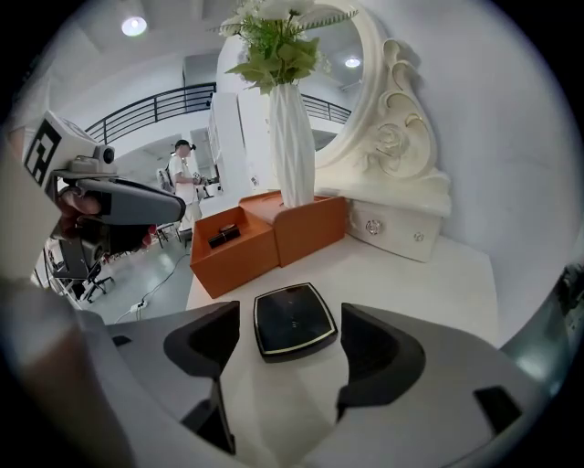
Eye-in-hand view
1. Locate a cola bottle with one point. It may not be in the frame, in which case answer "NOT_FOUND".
NOT_FOUND
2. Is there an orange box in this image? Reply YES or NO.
YES.
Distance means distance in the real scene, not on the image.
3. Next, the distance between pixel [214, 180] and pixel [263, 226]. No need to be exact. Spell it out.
Two hundred seventy-nine centimetres.
